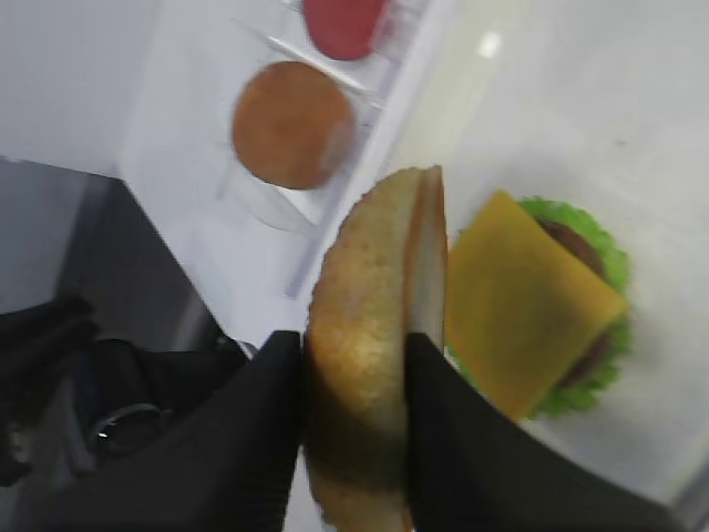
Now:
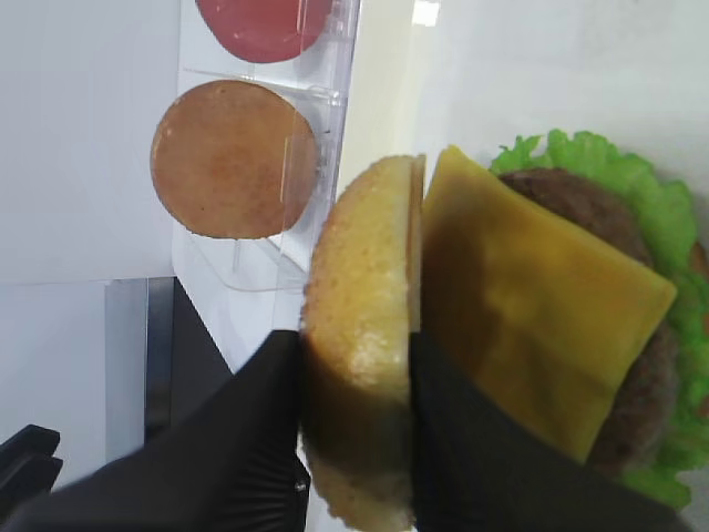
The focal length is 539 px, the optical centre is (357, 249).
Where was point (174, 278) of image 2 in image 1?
[116, 181]
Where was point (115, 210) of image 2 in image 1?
[79, 101]
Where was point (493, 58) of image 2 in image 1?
[520, 133]
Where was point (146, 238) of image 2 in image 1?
[100, 137]
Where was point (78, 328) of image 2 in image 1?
out of view
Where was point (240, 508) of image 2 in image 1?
on the gripper
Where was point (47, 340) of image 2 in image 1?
out of view
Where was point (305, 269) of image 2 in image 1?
[308, 219]
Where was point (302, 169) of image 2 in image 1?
[339, 147]
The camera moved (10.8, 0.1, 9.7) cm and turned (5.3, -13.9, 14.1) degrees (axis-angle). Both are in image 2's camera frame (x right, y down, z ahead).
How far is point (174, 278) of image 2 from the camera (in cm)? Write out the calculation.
Same point in image 1: (116, 181)
Lens distortion: small
With the camera's turn undone = (116, 181) rotated by (-5.3, 13.9, -14.1) degrees = (257, 275)
Parallax in x = 257 − 174 = 83 px
Pixels from centre = 257 − 357 = -100 px
Depth = (focal length × move right − pixels from centre × move ahead) ÷ parallax = (539 × 10.8 − (-100) × 9.7) ÷ 83 = (5821.2 − (-970)) ÷ 83 = 6791.2 ÷ 83 = 81.8 cm
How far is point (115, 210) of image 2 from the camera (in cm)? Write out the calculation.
Same point in image 1: (79, 101)
Lens distortion: small
With the camera's turn undone = (79, 101) rotated by (-5.3, 13.9, -14.1) degrees = (212, 213)
Parallax in x = 212 − 115 = 97 px
Pixels from centre = 212 − 357 = -145 px
Depth = (focal length × move right − pixels from centre × move ahead) ÷ parallax = (539 × 10.8 − (-145) × 9.7) ÷ 97 = (5821.2 − (-1406.5)) ÷ 97 = 7227.7 ÷ 97 = 74.5 cm
